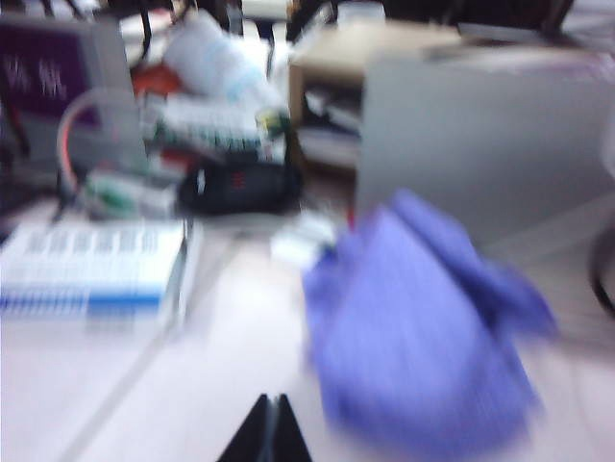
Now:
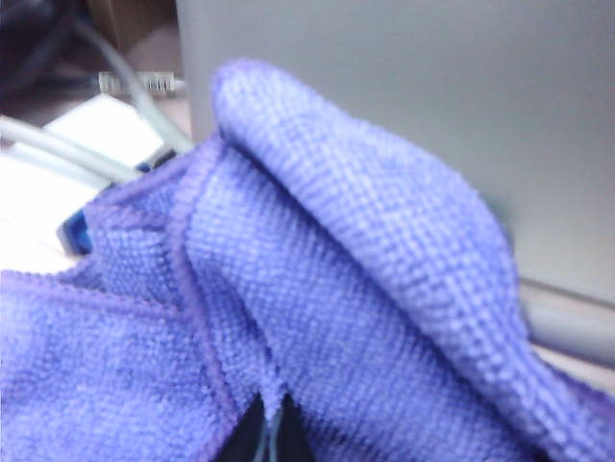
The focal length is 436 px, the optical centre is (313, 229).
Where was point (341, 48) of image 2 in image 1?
[416, 197]
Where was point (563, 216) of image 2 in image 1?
[511, 256]
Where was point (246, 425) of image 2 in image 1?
on the gripper
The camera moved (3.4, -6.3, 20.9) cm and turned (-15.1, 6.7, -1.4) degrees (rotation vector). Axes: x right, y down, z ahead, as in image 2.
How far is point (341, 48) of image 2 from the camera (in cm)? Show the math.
Same point in image 1: (416, 197)
Lens distortion: small
Without the rotation = (416, 197) rotated by (15.1, -6.7, 1.4) degrees = (369, 80)
Disparity in y = 80 − 48 = 32 px
Pixels from centre = 80 − 229 = -149 px
Depth = (focal length × move down − pixels from centre × move ahead) / disparity = (436 × (-6.3) − (-149) × 20.9) / 32 = (-2746.8 − (-3114.1)) / 32 = 367.3 / 32 = 11.5 cm
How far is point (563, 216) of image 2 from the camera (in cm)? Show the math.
Same point in image 1: (511, 256)
Lens distortion: small
Without the rotation = (511, 256) rotated by (15.1, -6.7, 1.4) degrees = (456, 145)
Disparity in x = 456 − 563 = -107 px
Pixels from centre = 456 − 313 = 143 px
Depth = (focal length × move right − pixels from centre × move ahead) / disparity = (436 × 3.4 − 143 × 20.9) / (-107) = (1482.4 − 2988.7) / (-107) = -1506.3 / (-107) = 14.1 cm
